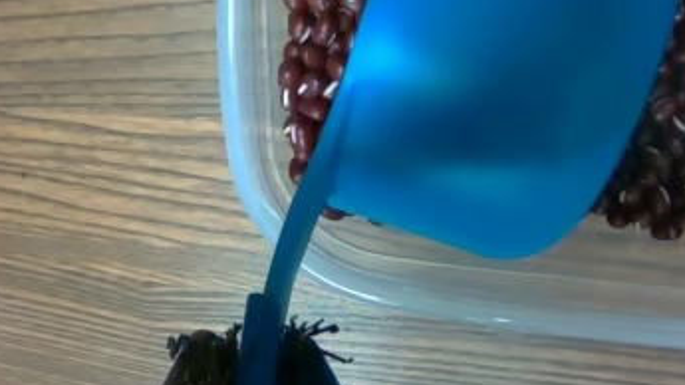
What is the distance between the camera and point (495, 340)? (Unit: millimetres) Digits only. 246
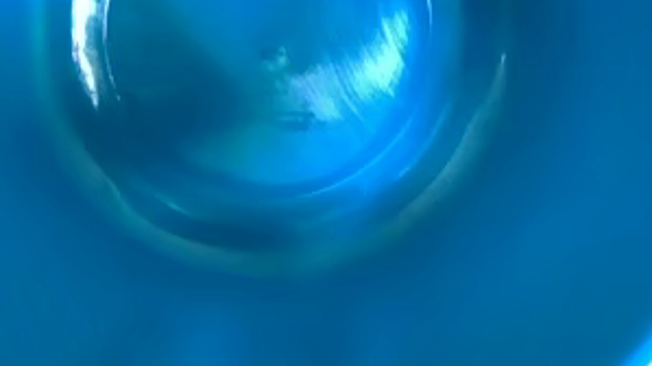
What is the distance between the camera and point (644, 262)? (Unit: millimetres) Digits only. 73
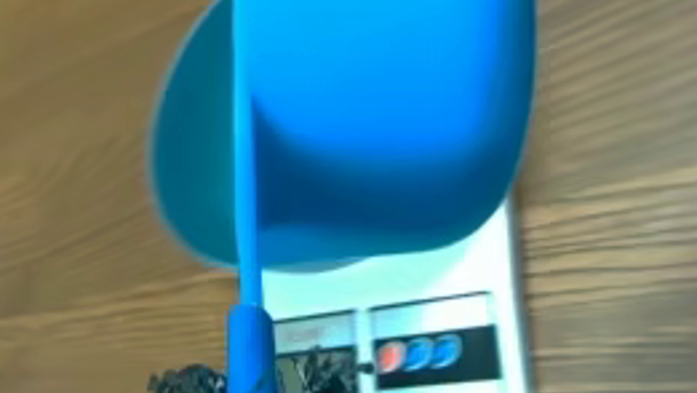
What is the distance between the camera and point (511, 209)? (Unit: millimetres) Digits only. 423
